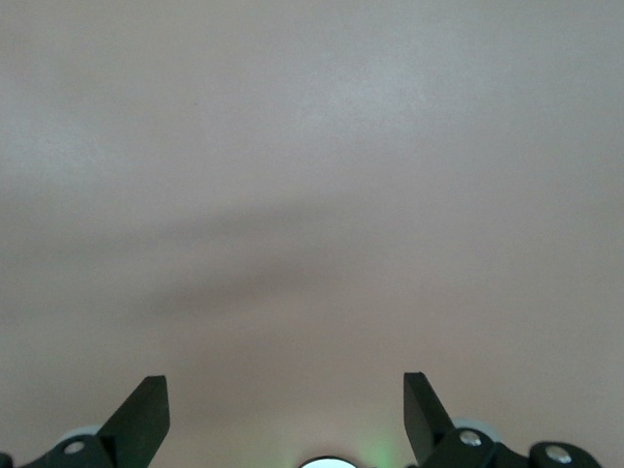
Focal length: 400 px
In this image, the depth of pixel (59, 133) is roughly 59.8 cm.
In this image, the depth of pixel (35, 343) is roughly 67.2 cm.
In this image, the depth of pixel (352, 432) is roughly 70.6 cm.
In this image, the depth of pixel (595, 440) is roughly 70.3 cm.
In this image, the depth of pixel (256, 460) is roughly 72.0 cm.
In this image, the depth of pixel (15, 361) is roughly 68.0 cm.
